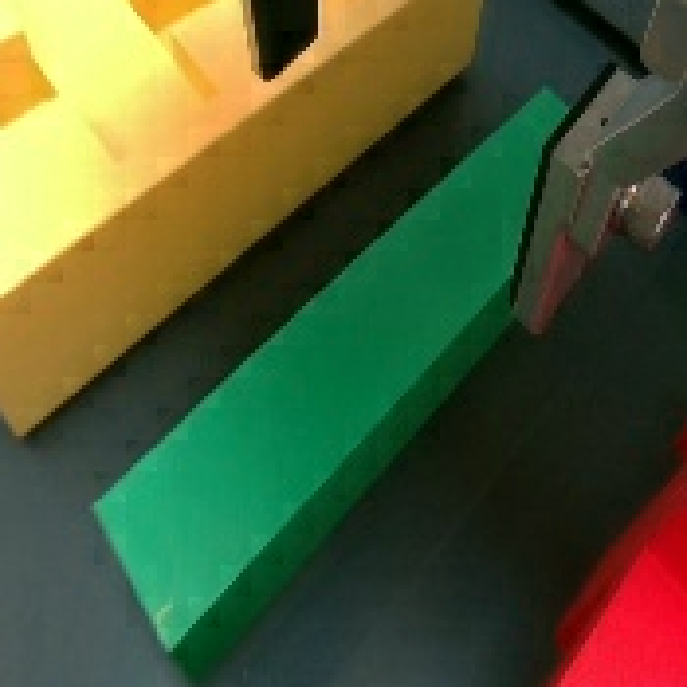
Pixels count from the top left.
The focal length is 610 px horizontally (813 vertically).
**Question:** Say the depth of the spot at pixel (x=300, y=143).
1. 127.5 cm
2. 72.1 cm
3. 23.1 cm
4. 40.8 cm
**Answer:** 3

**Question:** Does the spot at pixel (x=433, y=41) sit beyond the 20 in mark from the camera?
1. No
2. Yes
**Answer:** 1

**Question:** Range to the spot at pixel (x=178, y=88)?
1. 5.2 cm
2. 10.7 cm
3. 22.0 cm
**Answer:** 3

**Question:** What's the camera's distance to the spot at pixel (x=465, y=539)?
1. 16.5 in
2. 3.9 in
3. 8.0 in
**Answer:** 3

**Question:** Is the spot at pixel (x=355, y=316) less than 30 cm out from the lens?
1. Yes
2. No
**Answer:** 1

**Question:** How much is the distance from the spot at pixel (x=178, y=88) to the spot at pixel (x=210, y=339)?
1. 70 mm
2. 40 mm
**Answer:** 1

